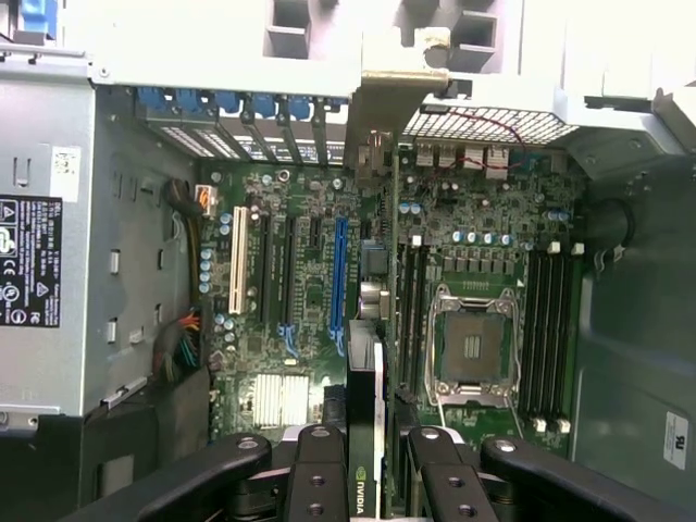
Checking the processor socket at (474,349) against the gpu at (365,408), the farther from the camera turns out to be the processor socket.
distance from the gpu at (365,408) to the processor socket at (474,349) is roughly 260mm
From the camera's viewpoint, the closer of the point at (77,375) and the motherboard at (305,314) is the point at (77,375).
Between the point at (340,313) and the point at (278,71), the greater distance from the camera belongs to the point at (340,313).
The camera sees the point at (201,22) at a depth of 372mm.
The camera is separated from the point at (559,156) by 333mm.
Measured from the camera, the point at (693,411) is 244mm away.
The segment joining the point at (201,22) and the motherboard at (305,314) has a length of 271mm.
